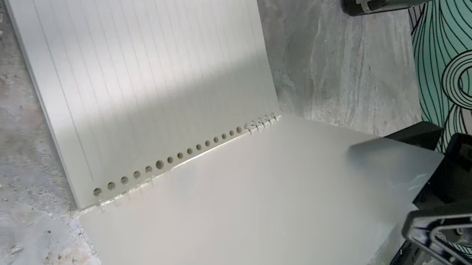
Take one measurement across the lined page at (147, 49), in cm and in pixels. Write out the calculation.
Actual size ≈ 20.9 cm
Endpoints: (36, 89), (258, 11)
Size in the image = √((258 − 36)² + (89 − 11)²) = 235 px
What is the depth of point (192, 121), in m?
0.254
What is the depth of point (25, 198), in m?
0.181
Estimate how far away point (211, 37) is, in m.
0.267
